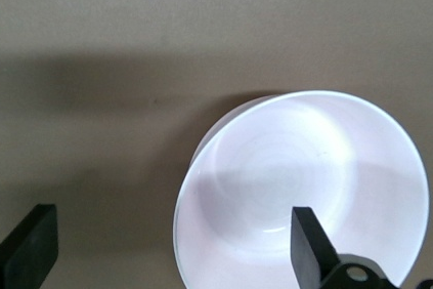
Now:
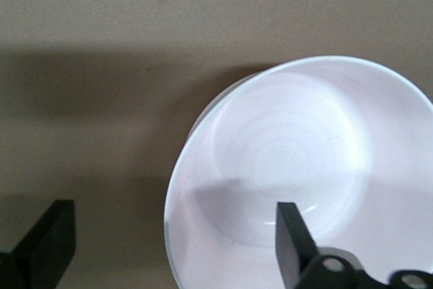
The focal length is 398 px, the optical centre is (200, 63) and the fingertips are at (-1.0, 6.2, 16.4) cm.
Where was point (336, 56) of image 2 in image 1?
[322, 91]
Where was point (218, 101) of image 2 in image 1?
[219, 129]
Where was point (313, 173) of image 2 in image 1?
[305, 185]
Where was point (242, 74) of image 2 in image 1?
[240, 101]
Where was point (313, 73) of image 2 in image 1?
[303, 100]
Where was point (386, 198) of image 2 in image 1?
[370, 205]
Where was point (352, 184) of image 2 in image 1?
[341, 194]
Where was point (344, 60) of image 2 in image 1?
[329, 94]
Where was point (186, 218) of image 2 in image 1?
[193, 229]
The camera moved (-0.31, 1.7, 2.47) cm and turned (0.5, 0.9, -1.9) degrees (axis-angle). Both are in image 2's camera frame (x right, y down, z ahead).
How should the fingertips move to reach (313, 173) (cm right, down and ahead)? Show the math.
In image 1: (305, 185)
Lens distortion: small
Corrected for the turn = (305, 185) rotated by (-0.5, -0.9, 1.9) degrees = (294, 192)
Disparity in x = 294 - 313 = -19 px
Pixels from centre = 294 - 200 = 94 px
Depth = (focal length · move right - pixels from centre · move ahead) / disparity = (398 · (-0.31) - 94 · 2.47) / (-19) = (-123.38 - 232.18) / (-19) = -355.56 / (-19) = 18.7 cm
Right of the camera = (x - centre x) · depth / focal length = (313 - 200) · 18.7 / 398 = 5.3 cm
Down from the camera = (y - centre y) · depth / focal length = (173 - 63) · 18.7 / 398 = 5.2 cm
From the fingertips = (right, down, depth) - fingertips = (5.3, 5.2, 18.7) - (-1.0, 6.2, 16.4) = (6.3, -1.0, 2.3) cm
Would the fingertips close on that exact spot? no
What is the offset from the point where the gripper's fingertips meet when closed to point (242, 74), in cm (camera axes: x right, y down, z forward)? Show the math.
In image 1: (240, 101)
Lens distortion: small
Corrected for the turn = (240, 101) rotated by (-0.5, -0.9, 1.9) degrees = (232, 106)
Disparity in y = 106 - 74 = 32 px
Pixels from centre = 106 - 63 = 43 px
Depth = (focal length · move down - pixels from centre · move ahead) / disparity = (398 · 1.7 - 43 · 2.47) / 32 = (676.6 - 106.21) / 32 = 570.39 / 32 = 17.8 cm
Right of the camera = (x - centre x) · depth / focal length = (242 - 200) · 17.8 / 398 = 1.9 cm
Down from the camera = (y - centre y) · depth / focal length = (74 - 63) · 17.8 / 398 = 0.5 cm
From the fingertips = (right, down, depth) - fingertips = (1.9, 0.5, 17.8) - (-1.0, 6.2, 16.4) = (2.9, -5.7, 1.4) cm
Would the fingertips close on that exact spot? no
